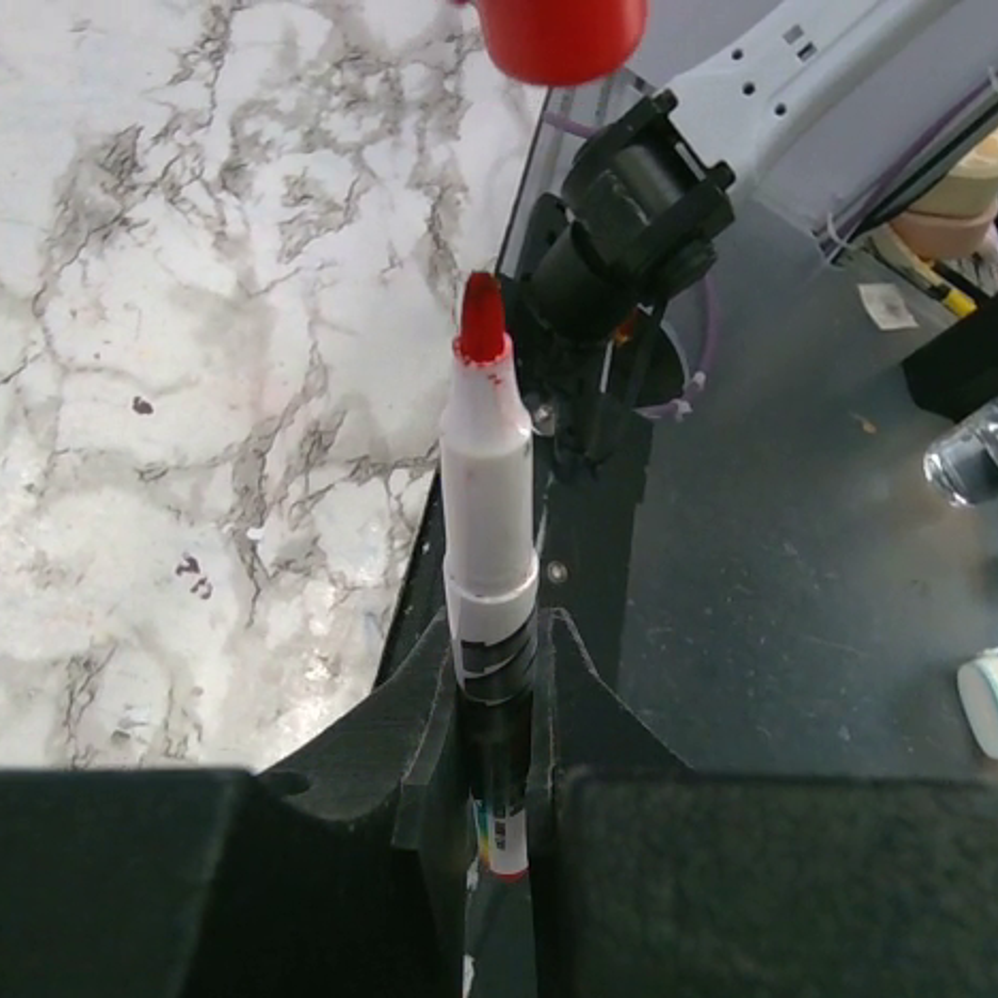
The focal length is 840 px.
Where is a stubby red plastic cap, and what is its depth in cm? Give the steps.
Pixel: (555, 43)
Endpoints: (485, 43), (636, 43)
Apparent size = 636 - 485 = 151 px
Actual size ≈ 1.0 cm
Distance from the camera = focal length × actual size / apparent size = 840 × 1.0 / 151 = 5.6 cm
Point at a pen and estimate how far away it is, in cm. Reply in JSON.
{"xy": [485, 425], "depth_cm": 7.5}
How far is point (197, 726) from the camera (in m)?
0.33
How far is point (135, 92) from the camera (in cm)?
44.3
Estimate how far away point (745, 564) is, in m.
0.54
